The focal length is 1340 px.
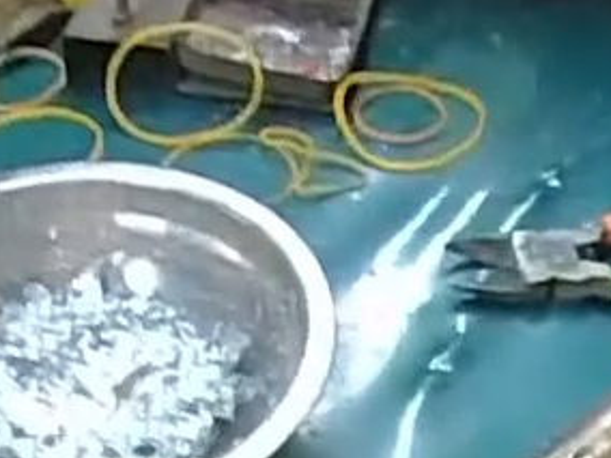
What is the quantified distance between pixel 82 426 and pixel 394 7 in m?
0.235

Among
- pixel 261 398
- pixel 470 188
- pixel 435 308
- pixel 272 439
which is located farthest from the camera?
pixel 470 188

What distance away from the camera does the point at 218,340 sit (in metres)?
0.372

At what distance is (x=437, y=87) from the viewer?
47.7 centimetres

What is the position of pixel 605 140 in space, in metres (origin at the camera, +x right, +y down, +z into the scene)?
(0.101, -0.030, 0.452)

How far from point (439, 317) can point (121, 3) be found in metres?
0.170

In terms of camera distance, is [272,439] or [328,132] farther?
[328,132]

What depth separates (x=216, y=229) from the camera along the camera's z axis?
1.227 ft

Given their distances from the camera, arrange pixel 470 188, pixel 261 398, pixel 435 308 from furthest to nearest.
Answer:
1. pixel 470 188
2. pixel 435 308
3. pixel 261 398

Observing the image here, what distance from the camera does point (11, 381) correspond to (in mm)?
356

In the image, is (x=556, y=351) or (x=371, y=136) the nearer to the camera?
(x=556, y=351)

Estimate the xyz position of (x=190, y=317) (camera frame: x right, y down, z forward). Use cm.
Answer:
(-3.2, 2.5, 37.9)

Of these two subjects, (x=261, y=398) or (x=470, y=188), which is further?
(x=470, y=188)

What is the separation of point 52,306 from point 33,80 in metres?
0.134

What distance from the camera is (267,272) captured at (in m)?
0.362

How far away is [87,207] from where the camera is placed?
382 mm

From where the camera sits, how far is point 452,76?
0.485 meters

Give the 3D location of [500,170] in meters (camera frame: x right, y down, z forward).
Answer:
(0.064, -0.019, 0.443)

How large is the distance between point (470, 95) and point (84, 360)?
189mm

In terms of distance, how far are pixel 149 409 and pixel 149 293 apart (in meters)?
0.047

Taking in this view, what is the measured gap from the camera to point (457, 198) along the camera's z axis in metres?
0.438

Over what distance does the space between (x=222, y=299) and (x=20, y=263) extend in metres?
0.059

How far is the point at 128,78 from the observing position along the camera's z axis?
46.5cm
